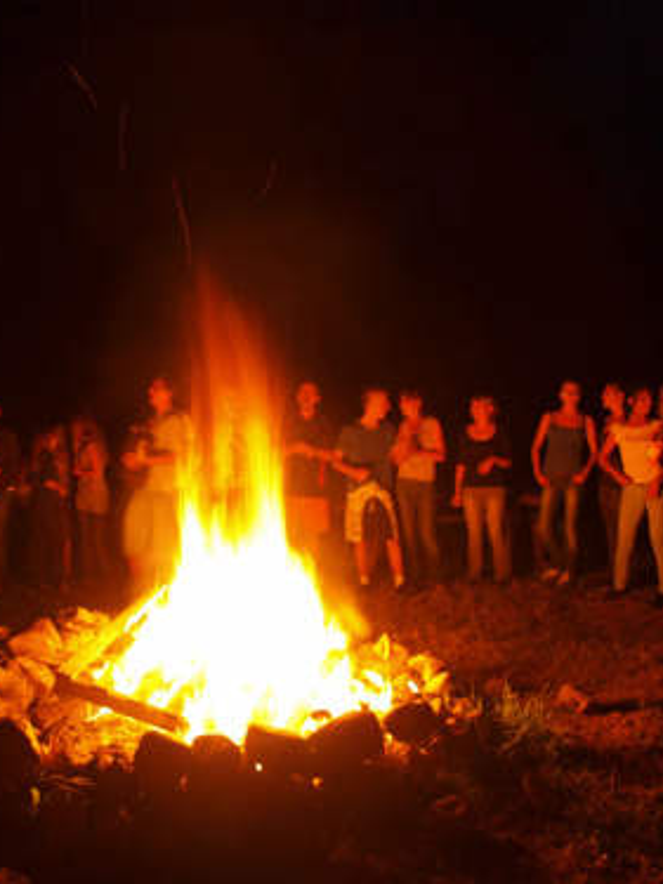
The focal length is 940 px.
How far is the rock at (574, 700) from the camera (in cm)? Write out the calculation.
Edge pixels: (558, 689), (588, 708)
Real size ~ 22.0 cm
Apparent size = sqrt((588 - 558)**2 + (708 - 689)**2) = 36 px
Distance from the camera = focal length * real size / apparent size = 940 * 22.0 / 36 = 574.4 cm
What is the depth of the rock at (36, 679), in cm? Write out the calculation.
Edge pixels: (16, 656), (50, 696)
Real size ~ 30.8 cm
Apparent size = sqrt((50 - 16)**2 + (696 - 656)**2) = 52 px
Distance from the camera = focal length * real size / apparent size = 940 * 30.8 / 52 = 556.8 cm
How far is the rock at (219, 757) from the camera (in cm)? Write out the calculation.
Edge pixels: (191, 760), (242, 760)
Real size ~ 23.9 cm
Apparent size = 242 - 191 = 51 px
Distance from the camera = focal length * real size / apparent size = 940 * 23.9 / 51 = 440.5 cm
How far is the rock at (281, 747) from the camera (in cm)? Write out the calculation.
Edge pixels: (243, 745), (310, 758)
Real size ~ 32.5 cm
Apparent size = sqrt((310 - 243)**2 + (758 - 745)**2) = 68 px
Distance from the camera = focal length * real size / apparent size = 940 * 32.5 / 68 = 449.3 cm
